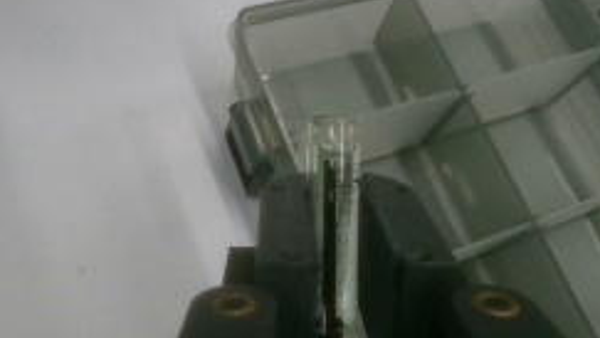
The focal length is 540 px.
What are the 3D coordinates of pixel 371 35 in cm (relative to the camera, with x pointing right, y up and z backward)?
(2.9, 5.4, -22.1)

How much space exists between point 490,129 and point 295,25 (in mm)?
93

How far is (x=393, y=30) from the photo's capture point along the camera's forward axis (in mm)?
210

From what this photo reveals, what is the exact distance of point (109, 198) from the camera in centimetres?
18.7

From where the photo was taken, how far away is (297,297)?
0.07 meters

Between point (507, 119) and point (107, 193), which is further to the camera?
point (507, 119)

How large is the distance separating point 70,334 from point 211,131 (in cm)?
8.6

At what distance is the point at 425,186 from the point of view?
210 millimetres

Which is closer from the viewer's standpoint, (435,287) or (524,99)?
(435,287)

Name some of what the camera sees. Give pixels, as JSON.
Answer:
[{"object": "small clear tube", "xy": [332, 139]}]

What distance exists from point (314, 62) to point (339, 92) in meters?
0.02

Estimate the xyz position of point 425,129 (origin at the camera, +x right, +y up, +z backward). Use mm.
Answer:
(46, 14, -197)

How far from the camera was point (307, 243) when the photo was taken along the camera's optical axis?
7.8 cm

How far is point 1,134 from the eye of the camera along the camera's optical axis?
0.19 metres

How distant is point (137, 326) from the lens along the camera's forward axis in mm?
171

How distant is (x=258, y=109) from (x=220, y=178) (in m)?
0.04

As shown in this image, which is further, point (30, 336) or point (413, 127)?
point (413, 127)

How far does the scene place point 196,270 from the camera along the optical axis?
183 mm
